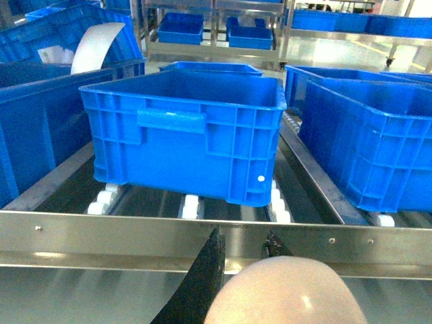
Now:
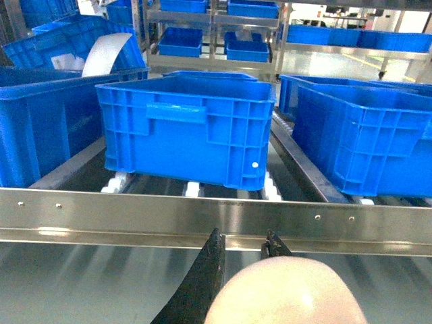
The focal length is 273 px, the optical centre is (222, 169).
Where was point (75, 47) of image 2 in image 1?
[63, 38]
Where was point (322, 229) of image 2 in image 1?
[336, 253]
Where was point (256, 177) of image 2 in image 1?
[262, 192]
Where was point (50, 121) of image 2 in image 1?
[29, 129]
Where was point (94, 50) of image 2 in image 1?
[83, 42]
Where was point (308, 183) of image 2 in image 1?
[320, 197]
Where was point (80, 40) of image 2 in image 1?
[69, 30]
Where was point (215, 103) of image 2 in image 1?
[216, 110]
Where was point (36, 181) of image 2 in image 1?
[12, 200]
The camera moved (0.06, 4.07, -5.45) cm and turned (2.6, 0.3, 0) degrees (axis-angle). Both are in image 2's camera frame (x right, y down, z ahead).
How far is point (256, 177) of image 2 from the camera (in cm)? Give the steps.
Same point in image 1: (262, 192)
Lens distortion: small
Without the rotation = (262, 192) rotated by (-2.6, -0.3, 0) degrees = (261, 205)
Disparity in y = 205 − 177 = 28 px
Pixels from centre = 205 − 169 = 36 px
Depth = (focal length × move down − pixels from centre × move ahead) ÷ disparity = (273 × 4.07 − 36 × (-5.45)) ÷ 28 = (1111.11 − (-196.2)) ÷ 28 = 1307.31 ÷ 28 = 46.7 cm
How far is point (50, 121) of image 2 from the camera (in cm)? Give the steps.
Same point in image 1: (29, 129)
Lens distortion: small
Without the rotation = (29, 129) rotated by (-2.6, -0.3, 0) degrees = (28, 141)
Disparity in x = 28 − 50 = -22 px
Pixels from centre = 28 − 222 = -194 px
Depth = (focal length × move right − pixels from centre × move ahead) ÷ disparity = (273 × 0.06 − (-194) × (-5.45)) ÷ (-22) = (16.38 − 1057.3) ÷ (-22) = -1040.92 ÷ (-22) = 47.3 cm
